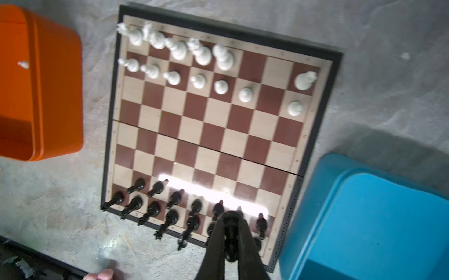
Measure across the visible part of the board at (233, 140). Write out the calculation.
Actual size ≈ 28.5 cm
Edges: (110, 103), (307, 163)
Size in pixels = sqrt((307 - 110)^2 + (163 - 103)^2) = 206 px
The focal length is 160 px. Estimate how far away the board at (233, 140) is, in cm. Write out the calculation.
Distance = focal length * actual size / size in pixels = 160 * 28.5 / 206 = 22.1 cm
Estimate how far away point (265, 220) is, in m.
0.219
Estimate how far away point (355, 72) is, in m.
0.193
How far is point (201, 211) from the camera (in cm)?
23.2
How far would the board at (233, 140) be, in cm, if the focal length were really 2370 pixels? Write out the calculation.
Distance = focal length * actual size / size in pixels = 2370 * 28.5 / 206 = 327.9 cm
